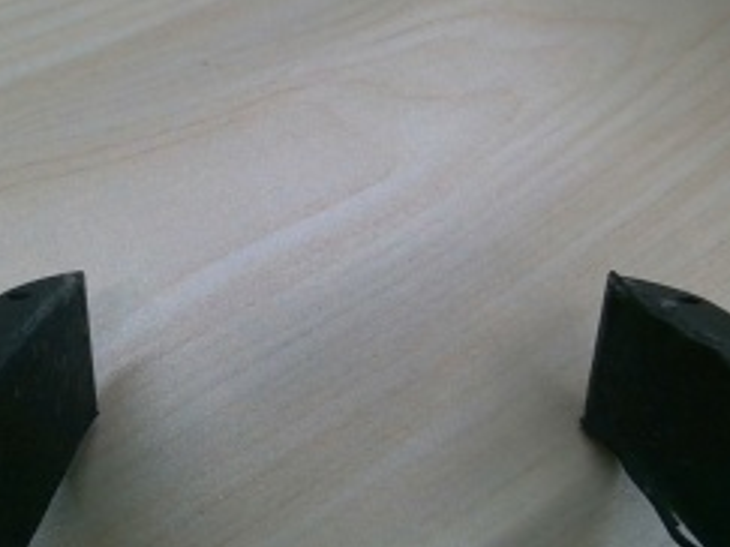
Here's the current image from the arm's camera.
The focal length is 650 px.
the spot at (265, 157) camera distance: 12.8 cm
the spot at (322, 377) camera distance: 10.9 cm
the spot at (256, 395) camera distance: 10.6 cm
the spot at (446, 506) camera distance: 10.2 cm
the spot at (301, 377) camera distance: 10.8 cm
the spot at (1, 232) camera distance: 11.5 cm
